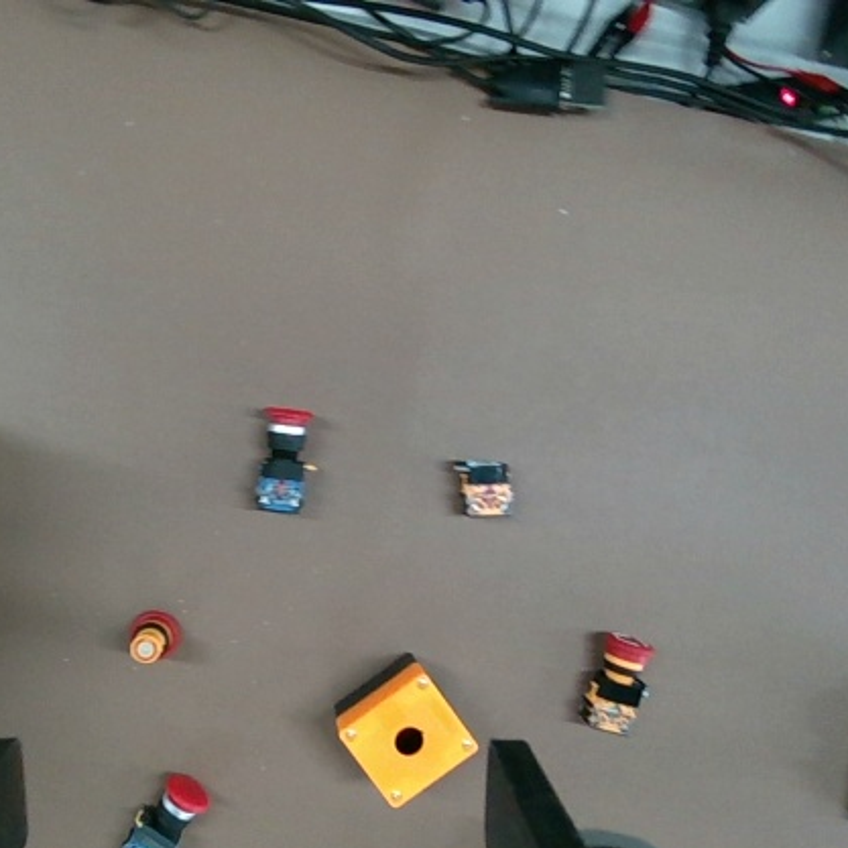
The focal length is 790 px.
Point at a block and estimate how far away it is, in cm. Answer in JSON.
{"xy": [399, 722], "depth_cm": 57.3}
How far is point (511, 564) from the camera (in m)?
0.635
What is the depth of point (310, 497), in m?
0.624
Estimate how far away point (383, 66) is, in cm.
60.9
